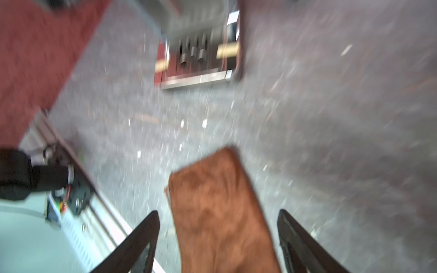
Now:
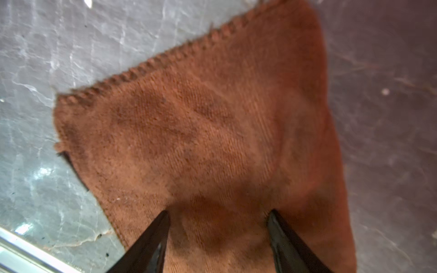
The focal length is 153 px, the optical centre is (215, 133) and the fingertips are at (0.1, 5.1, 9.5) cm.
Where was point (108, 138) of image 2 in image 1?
[181, 184]
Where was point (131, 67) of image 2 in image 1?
[189, 164]
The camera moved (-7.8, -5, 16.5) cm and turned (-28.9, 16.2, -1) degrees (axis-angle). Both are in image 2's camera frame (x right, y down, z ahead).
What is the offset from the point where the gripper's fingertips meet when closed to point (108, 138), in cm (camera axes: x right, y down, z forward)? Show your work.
Match in image 1: (181, 184)
Lens distortion: small, but non-square pixels can throw off triangulation
Depth by eye ≈ 8.8 cm
Right of the camera = (x − centre x) × depth / focal length = (108 − 215) × 8.8 / 153 = -6.2 cm
Down from the camera = (y − centre y) × depth / focal length = (138 − 133) × 8.8 / 153 = 0.3 cm
Offset = (right, down, depth) − fingertips = (-6.2, 0.3, 8.8) − (0.1, 5.1, 9.5) = (-6.3, -4.8, -0.7) cm
Between the fingers? no
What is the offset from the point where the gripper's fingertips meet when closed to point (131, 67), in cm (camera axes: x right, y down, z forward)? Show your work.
Match in image 1: (189, 164)
Lens distortion: small, but non-square pixels can throw off triangulation
Depth by eye ≈ 8.2 cm
Right of the camera ≈ -4.5 cm
Down from the camera ≈ -3.3 cm
Offset = (right, down, depth) − fingertips = (-4.5, -3.3, 8.2) − (0.1, 5.1, 9.5) = (-4.6, -8.4, -1.3) cm
Between the fingers? no
